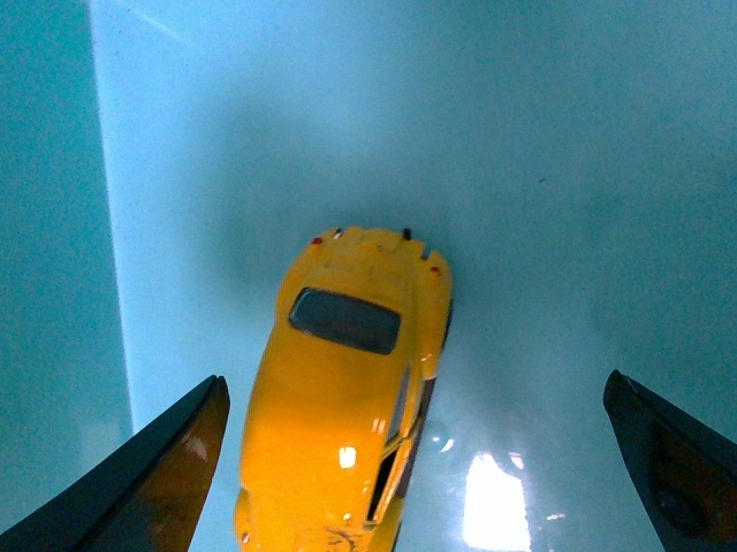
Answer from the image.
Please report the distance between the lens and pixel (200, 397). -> 3.4 inches.
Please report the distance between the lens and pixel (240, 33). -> 5.9 inches.
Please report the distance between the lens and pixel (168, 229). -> 6.5 inches.
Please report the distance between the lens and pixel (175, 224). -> 6.5 inches.
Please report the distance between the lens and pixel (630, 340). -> 4.9 inches.
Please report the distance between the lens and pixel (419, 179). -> 5.4 inches.
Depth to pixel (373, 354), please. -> 4.0 inches.
